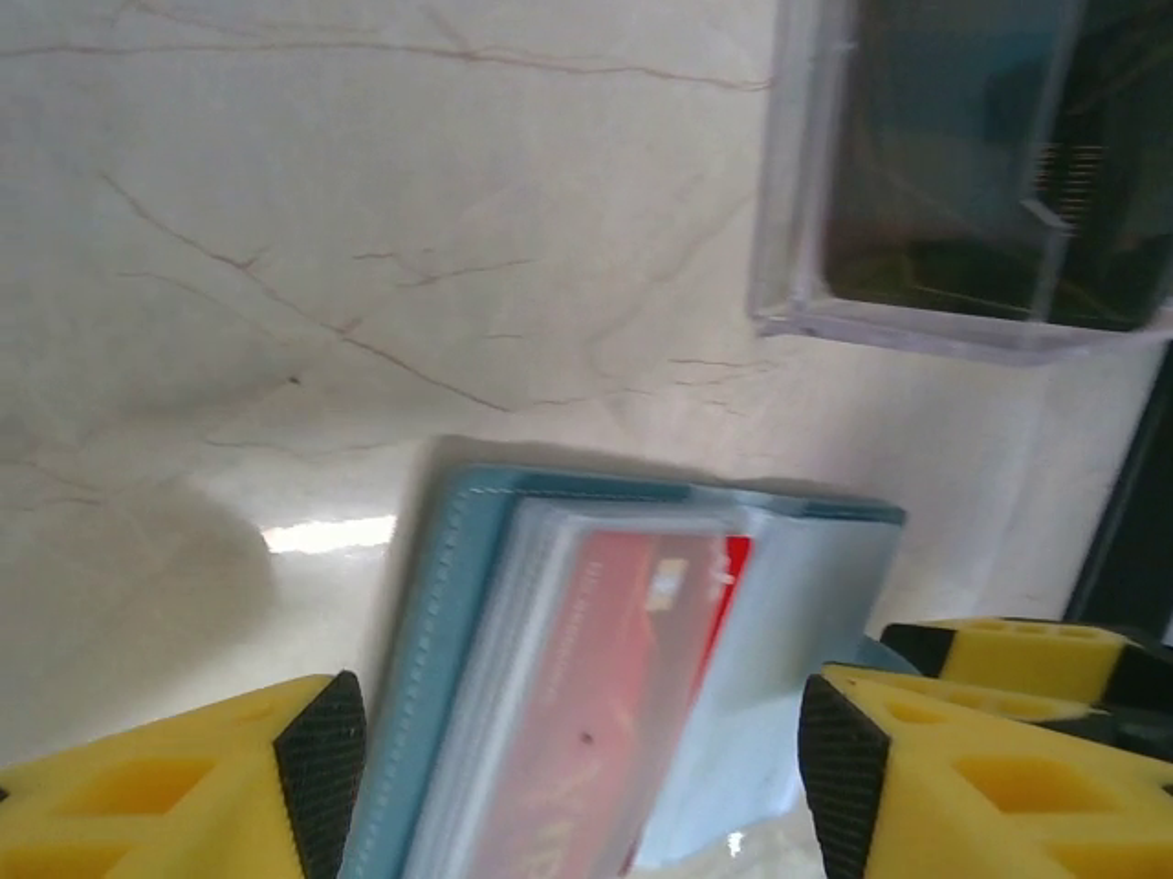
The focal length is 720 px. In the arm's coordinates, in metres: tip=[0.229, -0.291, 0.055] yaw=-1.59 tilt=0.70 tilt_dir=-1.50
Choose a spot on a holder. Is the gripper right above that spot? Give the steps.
Holder: at (431, 623)
Where the gripper would land: (449, 599)
Offset right in the picture ≈ -0.003 m
Offset up in the picture ≈ -0.004 m
Picture right, in the arm's axes = (cos(yaw), sin(yaw)) = (cos(-1.59), sin(-1.59)) = (-0.019, -1.000)
Picture up, in the arm's axes = (-sin(yaw), cos(yaw)) = (1.000, -0.019)
Move = offset right * picture right + offset up * picture up = -0.003 * (-0.019, -1.000) + (-0.004) * (1.000, -0.019) = (-0.004, 0.003) m
Goal = tip + move = (0.229, -0.291) + (-0.004, 0.003) = (0.225, -0.288) m
Length of the move = sqrt((-0.004)^2 + 0.003^2) = 0.005 m
Lined up (within 0.02 m)? 0.005 < 0.02, so yes
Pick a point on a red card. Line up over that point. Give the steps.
Red card: at (624, 660)
Where the gripper would land: (449, 599)
Offset right in the picture ≈ 0.030 m
Offset up in the picture ≈ -0.022 m
Picture right, in the arm's axes = (cos(yaw), sin(yaw)) = (cos(-1.59), sin(-1.59)) = (-0.019, -1.000)
Picture up, in the arm's axes = (-sin(yaw), cos(yaw)) = (1.000, -0.019)
Move = offset right * picture right + offset up * picture up = 0.030 * (-0.019, -1.000) + (-0.022) * (1.000, -0.019) = (-0.023, -0.030) m
Goal = tip + move = (0.229, -0.291) + (-0.023, -0.030) = (0.206, -0.321) m
Length of the move = sqrt((-0.023)^2 + (-0.030)^2) = 0.038 m
Lined up before moving (within 0.02 m)? 0.038 >= 0.02, so no
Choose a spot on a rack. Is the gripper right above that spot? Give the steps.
Rack: at (972, 165)
Where the gripper would land: (449, 599)
Offset right in the picture ≈ 0.088 m
Offset up in the picture ≈ 0.064 m
Picture right, in the arm's axes = (cos(yaw), sin(yaw)) = (cos(-1.59), sin(-1.59)) = (-0.019, -1.000)
Picture up, in the arm's axes = (-sin(yaw), cos(yaw)) = (1.000, -0.019)
Move = offset right * picture right + offset up * picture up = 0.088 * (-0.019, -1.000) + 0.064 * (1.000, -0.019) = (0.062, -0.089) m
Goal = tip + move = (0.229, -0.291) + (0.062, -0.089) = (0.291, -0.380) m
Length of the move = sqrt(0.062^2 + (-0.089)^2) = 0.108 m
Lined up (within 0.02 m)? 0.108 >= 0.02, so no
